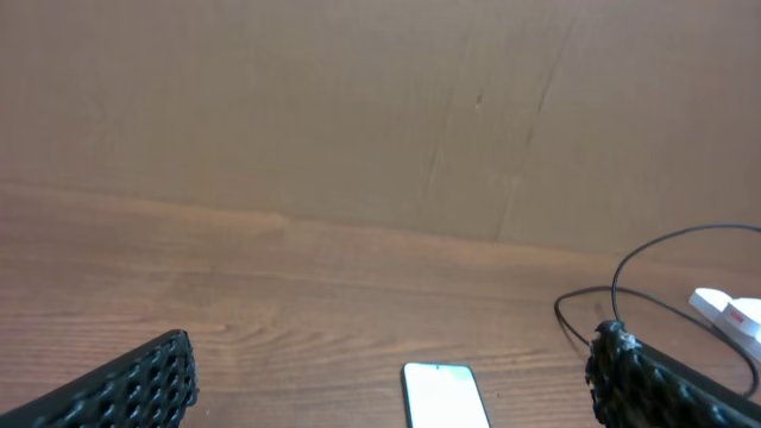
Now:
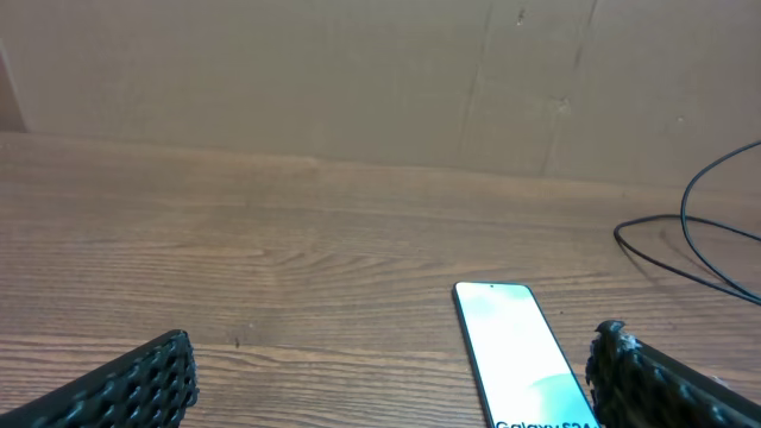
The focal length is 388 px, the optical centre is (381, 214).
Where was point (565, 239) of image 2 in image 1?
[510, 313]
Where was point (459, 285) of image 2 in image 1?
[408, 367]
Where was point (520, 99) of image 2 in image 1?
[477, 172]
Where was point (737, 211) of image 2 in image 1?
[665, 281]
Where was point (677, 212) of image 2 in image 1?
[610, 284]
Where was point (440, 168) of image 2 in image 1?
[401, 230]
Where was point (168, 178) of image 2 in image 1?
[134, 238]
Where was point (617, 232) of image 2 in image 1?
[557, 305]
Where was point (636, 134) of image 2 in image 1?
[580, 207]
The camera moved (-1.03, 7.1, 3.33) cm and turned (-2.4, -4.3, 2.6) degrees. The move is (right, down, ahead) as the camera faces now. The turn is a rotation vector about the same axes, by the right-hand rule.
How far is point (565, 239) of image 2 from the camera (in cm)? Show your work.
Match in image 1: (510, 313)
Lens distortion: small
Without the rotation = (510, 313) rotated by (2.4, 4.3, -2.6) degrees = (546, 292)
Disparity in y = 292 - 239 = 53 px
Pixels from centre = 292 - 214 = 78 px
Depth = (focal length * move down - pixels from centre * move ahead) / disparity = (388 * 7.1 - 78 * 3.33) / 53 = (2754.8 - 259.74) / 53 = 2495.06 / 53 = 47.1 cm
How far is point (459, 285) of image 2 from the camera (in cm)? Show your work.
Match in image 1: (408, 367)
Lens distortion: small
Without the rotation = (408, 367) rotated by (2.4, 4.3, -2.6) degrees = (443, 348)
Disparity in y = 348 - 285 = 63 px
Pixels from centre = 348 - 214 = 134 px
Depth = (focal length * move down - pixels from centre * move ahead) / disparity = (388 * 7.1 - 134 * 3.33) / 63 = (2754.8 - 446.22) / 63 = 2308.58 / 63 = 36.6 cm
